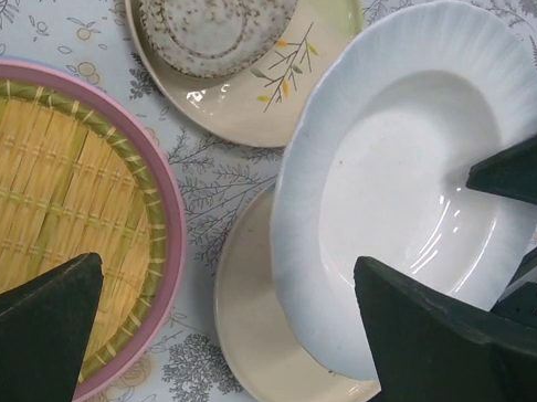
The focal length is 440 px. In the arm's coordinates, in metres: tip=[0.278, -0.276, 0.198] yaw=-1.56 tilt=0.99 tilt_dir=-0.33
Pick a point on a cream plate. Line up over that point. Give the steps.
Cream plate: at (267, 361)
Spot straight below the gripper: (131, 249)
Error right in the image ≈ 0.112 m
Error up in the image ≈ -0.089 m
Image right, in the arm's axes = (cos(yaw), sin(yaw)) = (cos(-1.56), sin(-1.56)) = (0.011, -1.000)
Image up, in the arm's axes = (-sin(yaw), cos(yaw)) = (1.000, 0.011)
Move = error right × image right + error up × image up = 0.112 × (0.011, -1.000) + (-0.089) × (1.000, 0.011) = (-0.088, -0.113) m
Goal = tip + move = (0.278, -0.276) + (-0.088, -0.113) = (0.190, -0.389) m
Length of the move = √((-0.088)² + (-0.113)²) = 0.143 m
Lined up before moving (within 0.02 m)? 0.143 ≥ 0.02, so no
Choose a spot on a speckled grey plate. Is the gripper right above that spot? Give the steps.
Speckled grey plate: at (216, 2)
Spot straight below the gripper: (131, 249)
Error right in the image ≈ 0.065 m
Error up in the image ≈ 0.180 m
Image right, in the arm's axes = (cos(yaw), sin(yaw)) = (cos(-1.56), sin(-1.56)) = (0.011, -1.000)
Image up, in the arm's axes = (-sin(yaw), cos(yaw)) = (1.000, 0.011)
Move = error right × image right + error up × image up = 0.065 × (0.011, -1.000) + 0.180 × (1.000, 0.011) = (0.181, -0.063) m
Goal = tip + move = (0.278, -0.276) + (0.181, -0.063) = (0.459, -0.339) m
Length of the move = √(0.181² + (-0.063)²) = 0.192 m
Lined up (within 0.02 m)? 0.192 ≥ 0.02, so no
